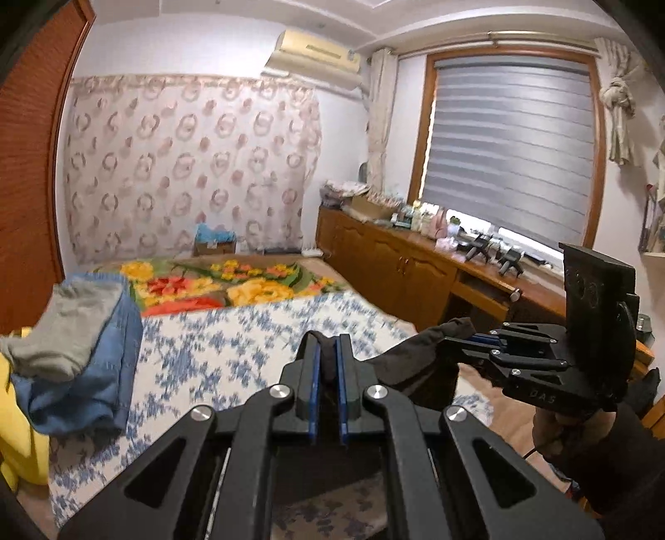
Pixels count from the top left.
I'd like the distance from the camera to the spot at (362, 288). Roughly 202.6 centimeters.
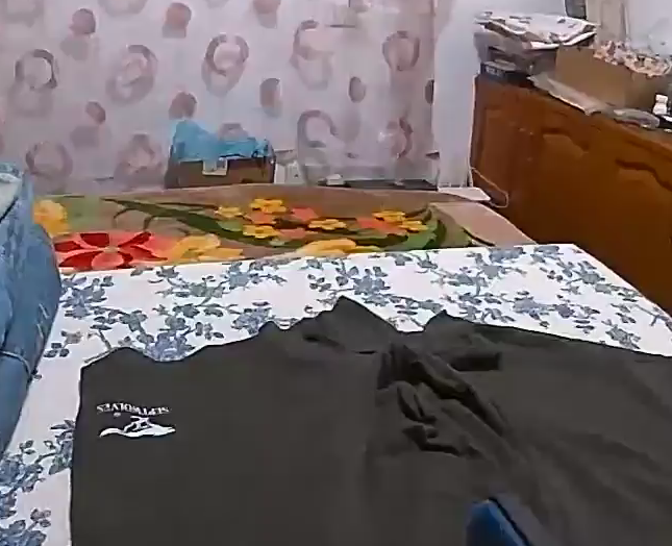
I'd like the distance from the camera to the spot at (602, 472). Roughly 33.2 centimeters.
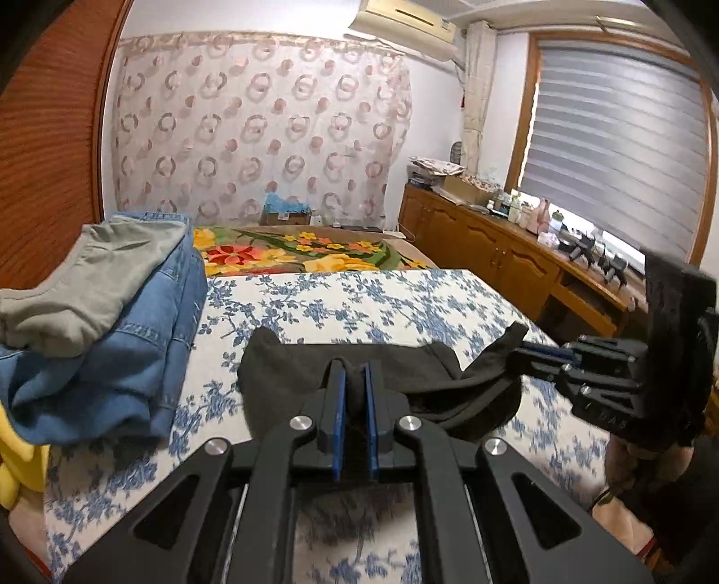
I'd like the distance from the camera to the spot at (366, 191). Roughly 207.4 centimeters.
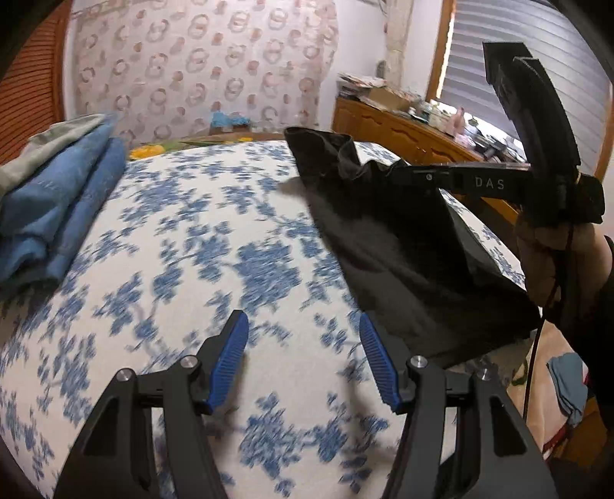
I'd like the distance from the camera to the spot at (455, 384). Roughly 6.4 centimeters.
